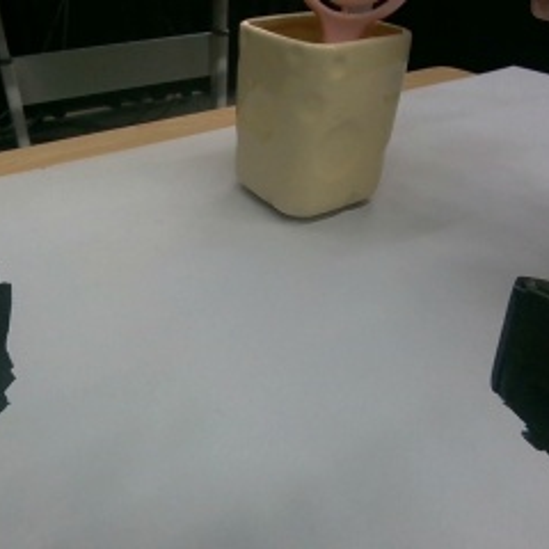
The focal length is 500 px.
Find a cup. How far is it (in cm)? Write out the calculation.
Location: (319, 90)
Edges: (298, 217), (324, 45)
Span in the image = √((324 - 298)² + (217 - 45)²) = 174 px
Physical span ≈ 10.4 cm
Distance = focal length × physical span / span in the image = 500 × 10.4 / 174 = 29.9 cm
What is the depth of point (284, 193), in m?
0.319
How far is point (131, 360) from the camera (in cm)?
23.4
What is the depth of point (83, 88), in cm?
166.7
